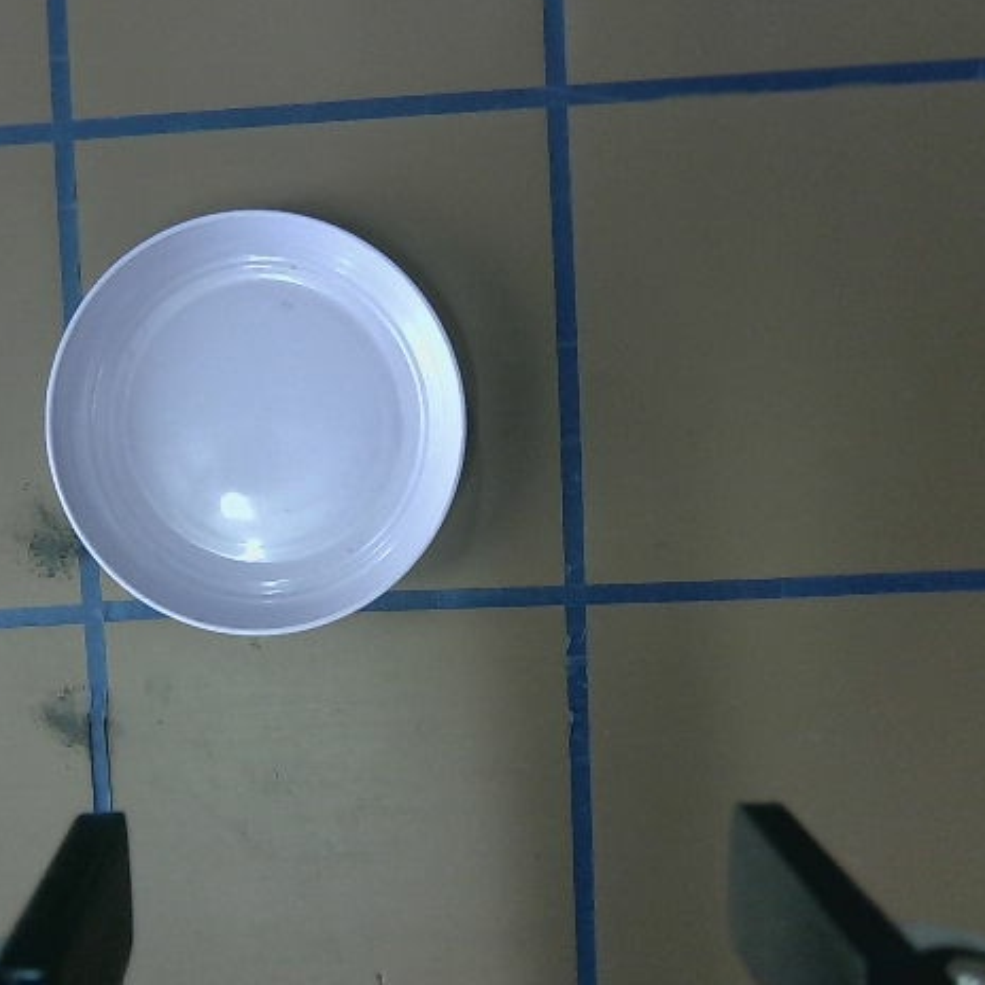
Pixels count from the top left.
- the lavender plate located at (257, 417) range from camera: 48 cm.
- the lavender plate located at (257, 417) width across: 20 cm.
